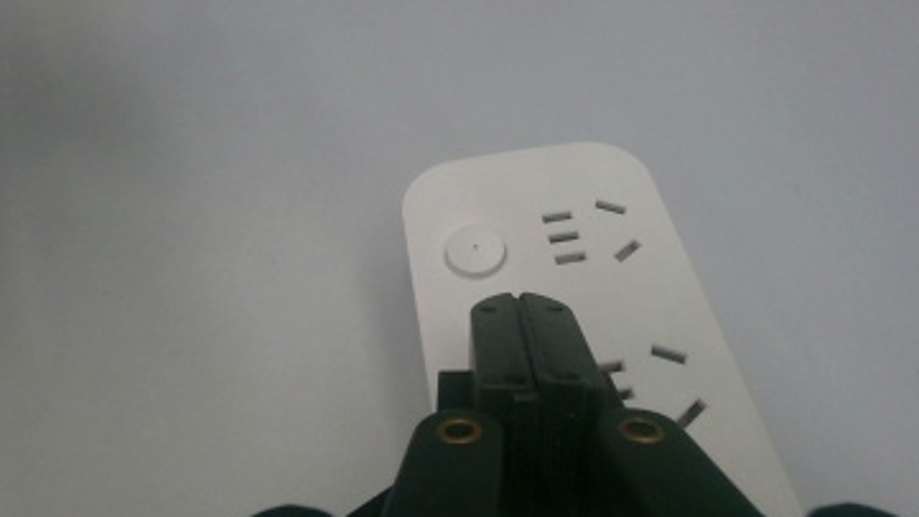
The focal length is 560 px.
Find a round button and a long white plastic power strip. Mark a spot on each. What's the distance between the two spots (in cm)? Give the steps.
Round button: at (474, 245), depth ~ 13.8 cm
Long white plastic power strip: at (543, 222), depth ~ 14.3 cm
Offset across the image ~ 1.9 cm
Depth offset = 14.3 - 13.8 = 0.5 cm
Distance = sqrt(offset across the image**2 + depth offset**2) = sqrt(1.9**2 + 0.5**2) = 2.0 cm
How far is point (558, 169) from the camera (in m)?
0.15
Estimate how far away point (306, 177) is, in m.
0.20
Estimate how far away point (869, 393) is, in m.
0.15
